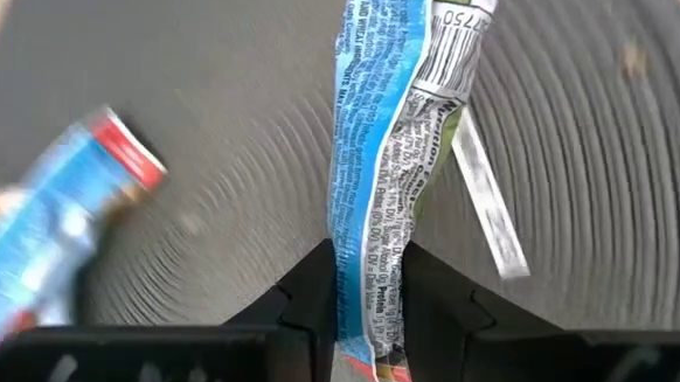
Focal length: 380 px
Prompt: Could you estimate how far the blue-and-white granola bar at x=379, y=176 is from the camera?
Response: 8.6 cm from the camera.

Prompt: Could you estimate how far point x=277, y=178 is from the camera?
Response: 16.0 cm from the camera.

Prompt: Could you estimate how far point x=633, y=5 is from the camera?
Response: 11.8 cm from the camera.

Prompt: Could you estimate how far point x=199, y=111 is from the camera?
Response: 17.3 cm from the camera.

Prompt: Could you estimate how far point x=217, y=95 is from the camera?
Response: 16.9 cm from the camera.

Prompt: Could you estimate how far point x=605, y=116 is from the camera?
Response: 12.0 cm from the camera.

